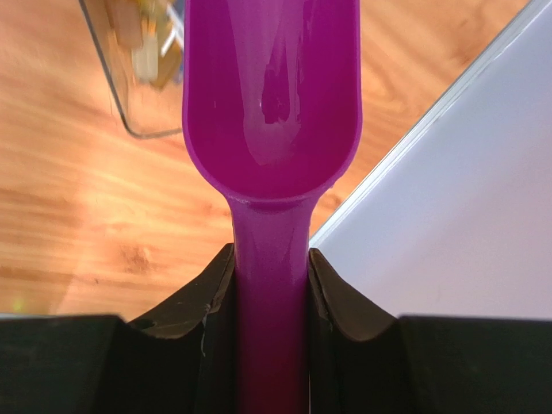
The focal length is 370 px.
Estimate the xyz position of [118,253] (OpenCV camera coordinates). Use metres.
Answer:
(-0.150, 0.044, 0.353)

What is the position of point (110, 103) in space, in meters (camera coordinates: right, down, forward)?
(-0.111, -0.070, 0.249)

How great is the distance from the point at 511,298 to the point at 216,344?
327 millimetres

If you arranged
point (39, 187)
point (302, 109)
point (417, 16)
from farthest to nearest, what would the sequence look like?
1. point (39, 187)
2. point (417, 16)
3. point (302, 109)

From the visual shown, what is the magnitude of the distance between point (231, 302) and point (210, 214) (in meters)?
0.256

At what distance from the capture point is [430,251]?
1.232 ft

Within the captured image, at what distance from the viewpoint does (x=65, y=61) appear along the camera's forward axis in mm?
223

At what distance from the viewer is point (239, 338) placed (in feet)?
0.346

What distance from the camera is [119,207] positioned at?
314mm

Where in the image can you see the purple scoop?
(272, 87)

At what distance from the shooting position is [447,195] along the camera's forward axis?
14.47 inches

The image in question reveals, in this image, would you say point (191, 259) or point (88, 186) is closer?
point (88, 186)

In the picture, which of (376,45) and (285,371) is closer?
(285,371)

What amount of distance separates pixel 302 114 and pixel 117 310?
0.397 m

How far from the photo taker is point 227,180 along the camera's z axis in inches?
3.71

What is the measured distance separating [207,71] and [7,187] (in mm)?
258

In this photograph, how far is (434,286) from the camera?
0.368m

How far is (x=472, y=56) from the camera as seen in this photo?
293 mm
